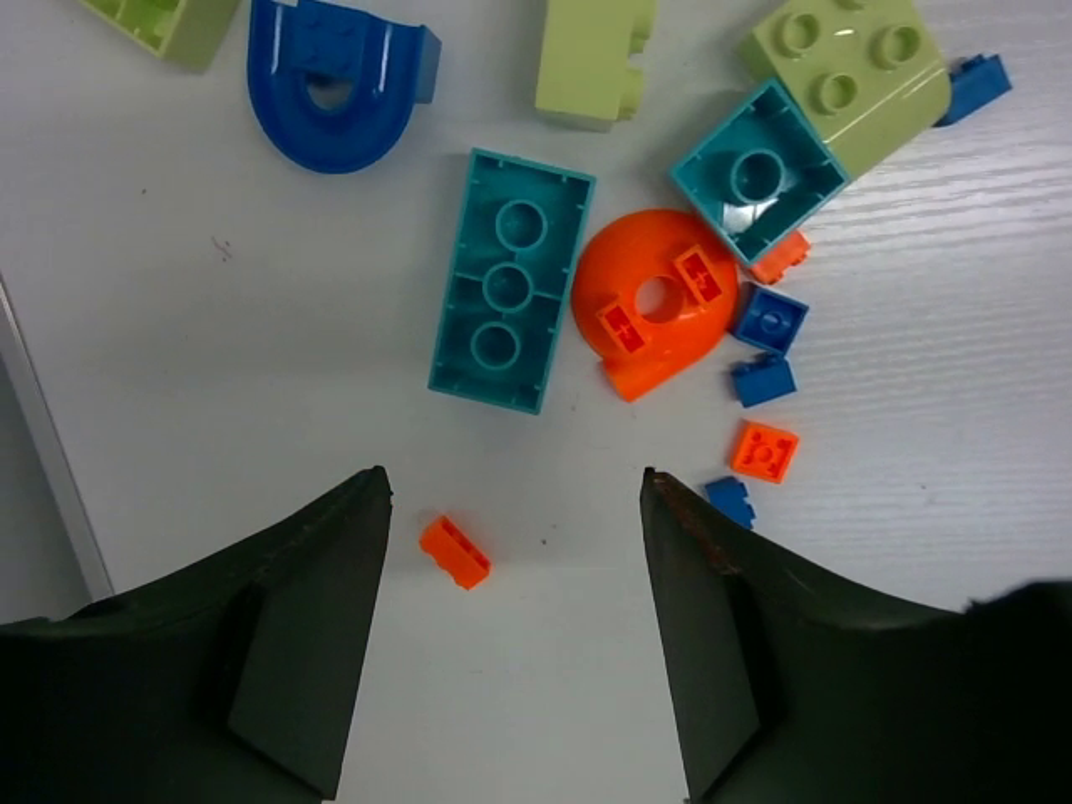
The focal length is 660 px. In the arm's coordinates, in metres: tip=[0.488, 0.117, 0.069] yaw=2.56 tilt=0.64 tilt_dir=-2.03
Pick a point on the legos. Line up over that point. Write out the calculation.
Legos: at (762, 453)
Spot straight below the gripper: (535, 419)
Error right in the picture ≈ 0.070 m
Error up in the picture ≈ -0.010 m
Picture right, in the arm's axes = (cos(yaw), sin(yaw)) = (cos(2.56), sin(2.56)) = (-0.836, 0.549)
Picture up, in the arm's axes = (-sin(yaw), cos(yaw)) = (-0.549, -0.836)
Move = error right × picture right + error up × picture up = 0.070 × (-0.836, 0.549) + (-0.010) × (-0.549, -0.836) = (-0.053, 0.047) m
New position = tip + move = (0.488, 0.117) + (-0.053, 0.047) = (0.435, 0.164) m
Length of the move = √((-0.053)² + 0.047²) = 0.071 m
Lined up already (within 0.02 m)? 0.071 ≥ 0.02, so no
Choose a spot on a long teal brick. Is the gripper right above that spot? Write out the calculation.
Long teal brick: at (508, 278)
Spot straight below the gripper: (535, 419)
Error right in the picture ≈ -0.006 m
Error up in the picture ≈ 0.043 m
Picture right, in the arm's axes = (cos(yaw), sin(yaw)) = (cos(2.56), sin(2.56)) = (-0.836, 0.549)
Picture up, in the arm's axes = (-sin(yaw), cos(yaw)) = (-0.549, -0.836)
Move = error right × picture right + error up × picture up = -0.006 × (-0.836, 0.549) + 0.043 × (-0.549, -0.836) = (-0.019, -0.039) m
New position = tip + move = (0.488, 0.117) + (-0.019, -0.039) = (0.469, 0.078) m
Length of the move = √((-0.019)² + (-0.039)²) = 0.043 m
Lined up (within 0.02 m)? 0.043 ≥ 0.02, so no
